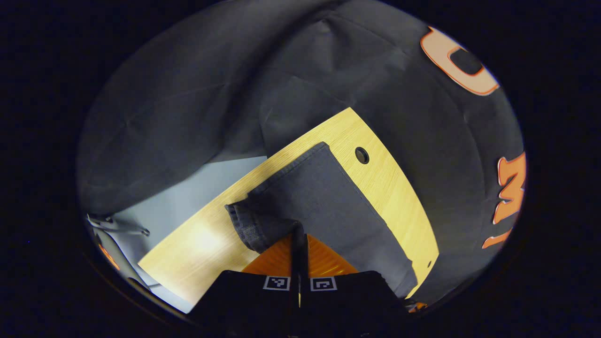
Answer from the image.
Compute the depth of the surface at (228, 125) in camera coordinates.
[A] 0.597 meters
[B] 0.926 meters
[A] 0.597 meters
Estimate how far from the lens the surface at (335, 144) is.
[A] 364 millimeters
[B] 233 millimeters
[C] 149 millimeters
[A] 364 millimeters
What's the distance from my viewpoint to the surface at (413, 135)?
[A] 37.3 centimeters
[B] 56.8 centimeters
[A] 37.3 centimeters
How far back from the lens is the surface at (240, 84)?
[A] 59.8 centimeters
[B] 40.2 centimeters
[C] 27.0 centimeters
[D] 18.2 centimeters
[B] 40.2 centimeters
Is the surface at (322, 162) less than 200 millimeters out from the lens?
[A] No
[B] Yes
[A] No
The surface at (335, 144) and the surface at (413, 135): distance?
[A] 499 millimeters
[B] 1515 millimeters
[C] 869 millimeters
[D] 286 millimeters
[D] 286 millimeters
